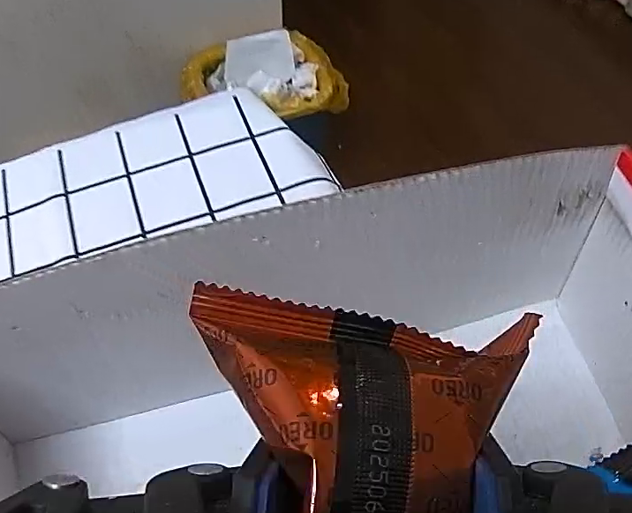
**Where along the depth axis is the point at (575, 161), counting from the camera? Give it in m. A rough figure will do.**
Close to 0.23 meters.

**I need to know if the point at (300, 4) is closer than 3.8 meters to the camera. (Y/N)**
Y

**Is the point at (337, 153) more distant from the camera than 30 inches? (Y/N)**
Y

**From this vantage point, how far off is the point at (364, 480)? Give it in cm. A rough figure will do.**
Depth: 11 centimeters.

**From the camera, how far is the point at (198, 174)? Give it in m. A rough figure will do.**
0.36 meters or so.

